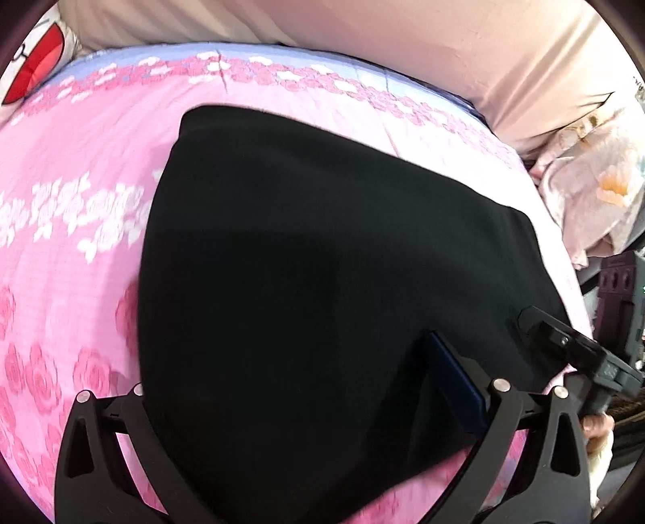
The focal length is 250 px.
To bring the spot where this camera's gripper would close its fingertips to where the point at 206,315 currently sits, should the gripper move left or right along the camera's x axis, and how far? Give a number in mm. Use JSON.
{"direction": "left", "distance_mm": 47}

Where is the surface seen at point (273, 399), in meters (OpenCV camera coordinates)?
(-0.020, 0.055, 0.088)

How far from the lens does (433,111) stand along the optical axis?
0.391 meters

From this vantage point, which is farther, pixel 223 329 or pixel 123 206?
pixel 123 206

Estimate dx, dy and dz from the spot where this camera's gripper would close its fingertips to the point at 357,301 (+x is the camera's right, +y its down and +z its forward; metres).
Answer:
(0.016, -0.017, -0.021)

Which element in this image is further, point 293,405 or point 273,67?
point 273,67

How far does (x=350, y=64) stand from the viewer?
364mm

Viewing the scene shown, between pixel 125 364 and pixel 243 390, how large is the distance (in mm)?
69

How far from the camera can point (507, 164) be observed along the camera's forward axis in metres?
0.440

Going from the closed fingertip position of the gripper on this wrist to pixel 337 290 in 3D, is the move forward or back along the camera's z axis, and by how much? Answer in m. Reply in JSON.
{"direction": "back", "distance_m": 0.021}

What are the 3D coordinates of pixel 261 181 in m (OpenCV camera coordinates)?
(-0.028, -0.038, 0.109)

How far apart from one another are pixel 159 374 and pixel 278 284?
65 millimetres

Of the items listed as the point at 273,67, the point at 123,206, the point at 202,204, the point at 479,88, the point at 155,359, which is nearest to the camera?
the point at 155,359

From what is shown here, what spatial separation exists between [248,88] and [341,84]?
0.160 meters

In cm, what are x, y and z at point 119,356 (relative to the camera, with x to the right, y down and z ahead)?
(-10.4, 4.8, 8.9)

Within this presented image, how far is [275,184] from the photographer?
0.111m

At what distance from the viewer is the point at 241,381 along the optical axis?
8.7cm

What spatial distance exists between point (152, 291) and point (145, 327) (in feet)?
0.054

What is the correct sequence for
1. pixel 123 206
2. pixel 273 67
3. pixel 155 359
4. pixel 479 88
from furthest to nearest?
1. pixel 479 88
2. pixel 273 67
3. pixel 123 206
4. pixel 155 359

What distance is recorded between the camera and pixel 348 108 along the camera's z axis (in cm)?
27.4

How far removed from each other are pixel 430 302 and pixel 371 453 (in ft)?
0.260

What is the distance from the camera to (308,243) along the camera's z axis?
11.3 centimetres

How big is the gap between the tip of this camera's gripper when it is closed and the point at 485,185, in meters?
0.350

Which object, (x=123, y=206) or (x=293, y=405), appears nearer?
(x=293, y=405)

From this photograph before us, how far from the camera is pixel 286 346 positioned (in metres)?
0.097

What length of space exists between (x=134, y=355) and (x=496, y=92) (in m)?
0.752

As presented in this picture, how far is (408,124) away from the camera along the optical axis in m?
0.311
